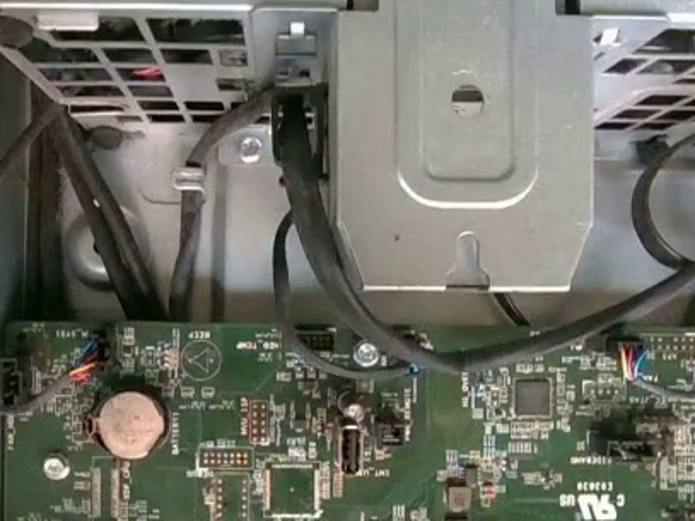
The surface at (468, 286) appears at a camera distance of 0.130 m.
Of the pair the surface at (335, 166) and the surface at (166, 422), the one farther out is the surface at (166, 422).
The camera is separated from the surface at (548, 257) by 0.131 m.
The surface at (548, 257) and the surface at (468, 286) sit about 0.016 m from each other.
The Euclidean distance from the surface at (79, 426) to the surface at (132, 108) measures 0.097 m.
The camera is separated from the surface at (557, 180) by 0.132 m.
The surface at (132, 108) appears at a camera distance of 0.195 m.
